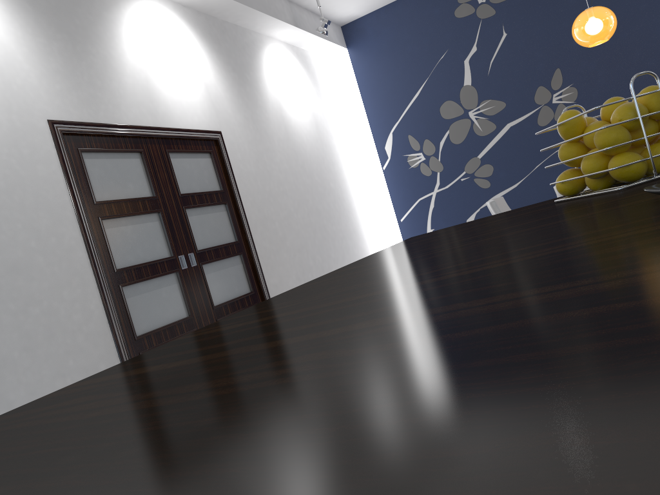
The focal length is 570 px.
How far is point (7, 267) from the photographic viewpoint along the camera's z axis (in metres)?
2.99

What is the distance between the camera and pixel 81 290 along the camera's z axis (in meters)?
3.35

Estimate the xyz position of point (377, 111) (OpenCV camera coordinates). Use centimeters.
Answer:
(62, -178, 746)

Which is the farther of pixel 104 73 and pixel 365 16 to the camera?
pixel 365 16

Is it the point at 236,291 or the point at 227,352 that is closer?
the point at 227,352

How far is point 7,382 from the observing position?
2.84m

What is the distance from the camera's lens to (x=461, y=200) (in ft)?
23.5

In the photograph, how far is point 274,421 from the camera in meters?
0.22

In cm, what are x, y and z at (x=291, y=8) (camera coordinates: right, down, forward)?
(-42, -262, 626)

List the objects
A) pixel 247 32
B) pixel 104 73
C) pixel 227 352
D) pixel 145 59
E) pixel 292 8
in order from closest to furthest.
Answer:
1. pixel 227 352
2. pixel 104 73
3. pixel 145 59
4. pixel 247 32
5. pixel 292 8

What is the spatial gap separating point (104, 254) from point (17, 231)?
585 millimetres

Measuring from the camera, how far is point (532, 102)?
6656 millimetres

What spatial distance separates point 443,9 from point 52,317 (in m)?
5.78

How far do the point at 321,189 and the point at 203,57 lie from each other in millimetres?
2039

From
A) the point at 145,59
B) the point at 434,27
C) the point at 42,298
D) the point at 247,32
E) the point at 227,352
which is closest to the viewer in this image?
the point at 227,352

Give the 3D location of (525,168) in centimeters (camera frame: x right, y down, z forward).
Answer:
(232, -94, 679)

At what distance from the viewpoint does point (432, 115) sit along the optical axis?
23.5 feet

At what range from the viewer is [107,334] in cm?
344

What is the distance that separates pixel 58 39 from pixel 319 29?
123 inches

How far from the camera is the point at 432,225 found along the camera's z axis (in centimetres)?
737

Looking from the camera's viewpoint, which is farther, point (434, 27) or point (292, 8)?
point (434, 27)

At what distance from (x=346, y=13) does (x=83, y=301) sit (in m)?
5.21

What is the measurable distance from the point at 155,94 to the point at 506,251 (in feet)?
14.0
